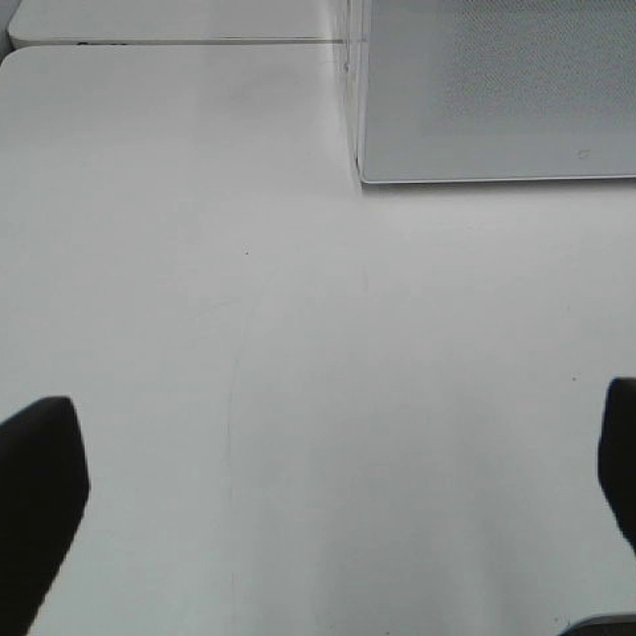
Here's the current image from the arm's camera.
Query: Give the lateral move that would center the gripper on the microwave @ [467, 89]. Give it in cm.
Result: Roughly 9.5 cm to the right.
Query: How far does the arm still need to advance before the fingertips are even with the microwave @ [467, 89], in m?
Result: Looks like 0.396 m.
